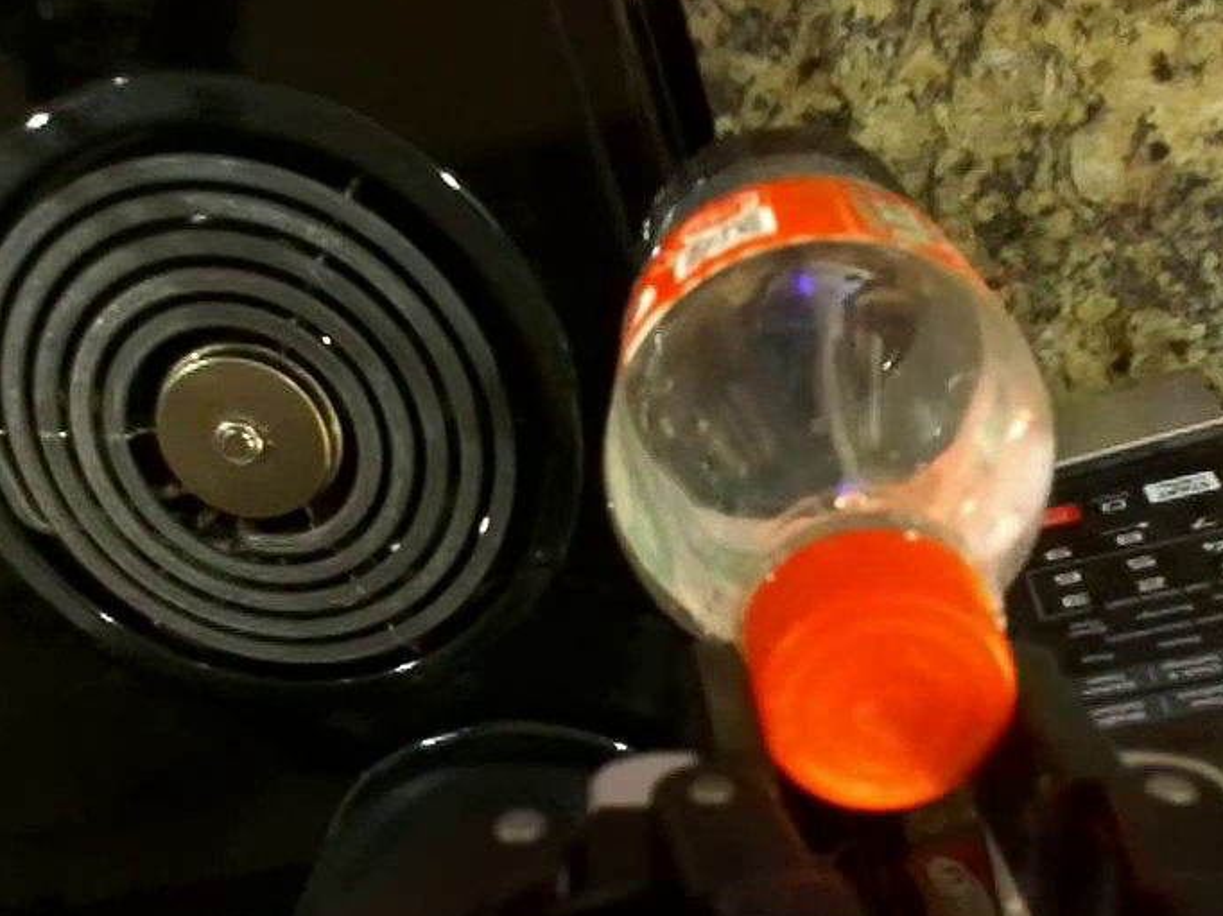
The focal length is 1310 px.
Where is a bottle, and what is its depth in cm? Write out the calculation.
Location: (831, 398)
Edge pixels: (606, 435), (1044, 506)
Apparent span = √((1044 − 606)² + (506 − 435)²) = 444 px
Physical span ≈ 6.4 cm
Distance = focal length × physical span / apparent span = 1310 × 6.4 / 444 = 18.9 cm
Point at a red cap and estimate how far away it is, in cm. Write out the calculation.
Location: (870, 637)
Edge pixels: (848, 533), (913, 805)
Apparent span = √((913 − 848)² + (805 − 533)²) = 280 px
Physical span ≈ 3.3 cm
Distance = focal length × physical span / apparent span = 1310 × 3.3 / 280 = 15.4 cm
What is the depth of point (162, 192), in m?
0.41
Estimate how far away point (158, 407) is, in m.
0.45
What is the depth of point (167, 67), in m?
0.40
